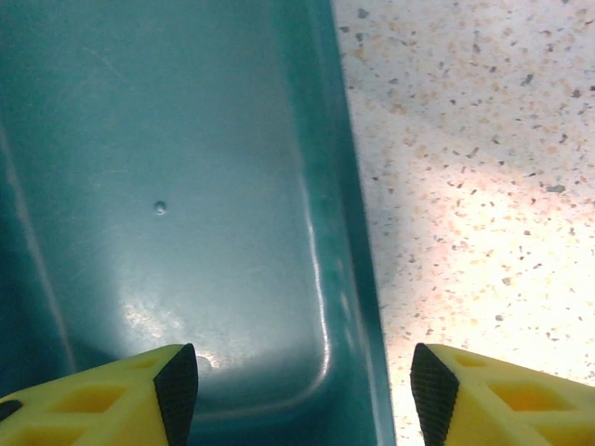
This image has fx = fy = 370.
Input: camera to the surface at (x=187, y=411) distance pls
Output: 86 millimeters
Input: what is distance between the surface at (x=326, y=145) and the surface at (x=345, y=21)
Output: 48 millimeters
Input: is the camera less than 70 millimeters away from the surface at (x=265, y=161)
Write 1 for yes and 0 for no.
Output: 0
Input: Work out how far the surface at (x=352, y=282) is from the camera's viewpoint.
Output: 156 millimeters
Input: Could you estimate how far the surface at (x=19, y=299) is from the camera?
Output: 153 millimeters
